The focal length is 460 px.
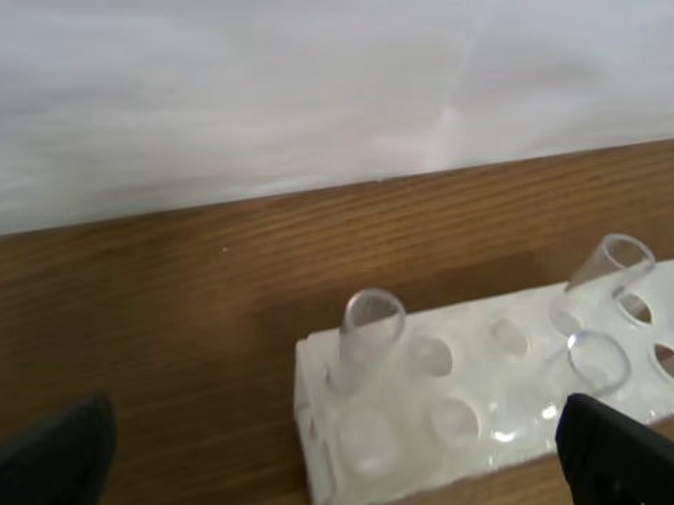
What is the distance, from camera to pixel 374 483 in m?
0.137

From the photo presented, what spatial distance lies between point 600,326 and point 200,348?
7.57 inches

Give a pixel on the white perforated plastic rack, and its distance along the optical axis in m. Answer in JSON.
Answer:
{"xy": [510, 379], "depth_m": 0.158}

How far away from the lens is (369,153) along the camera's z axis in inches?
11.98

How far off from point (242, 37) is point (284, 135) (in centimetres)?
6.7

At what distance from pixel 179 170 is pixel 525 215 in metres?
0.236

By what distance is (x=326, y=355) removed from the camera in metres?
0.157

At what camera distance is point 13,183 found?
0.249 m

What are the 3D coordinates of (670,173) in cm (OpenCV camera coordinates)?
(26.6, -6.3, 36.2)

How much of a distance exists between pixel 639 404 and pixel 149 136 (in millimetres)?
256

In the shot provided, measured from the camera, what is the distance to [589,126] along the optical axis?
344mm

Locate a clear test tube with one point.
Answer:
(365, 337)

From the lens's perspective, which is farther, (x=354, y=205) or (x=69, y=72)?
(x=354, y=205)

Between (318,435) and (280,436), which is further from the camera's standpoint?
(280,436)

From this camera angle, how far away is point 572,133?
1.136ft

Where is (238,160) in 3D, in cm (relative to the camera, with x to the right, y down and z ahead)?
(-6.1, -5.6, 27.9)

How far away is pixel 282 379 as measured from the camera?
242mm

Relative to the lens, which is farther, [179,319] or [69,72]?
[179,319]

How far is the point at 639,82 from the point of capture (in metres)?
0.317
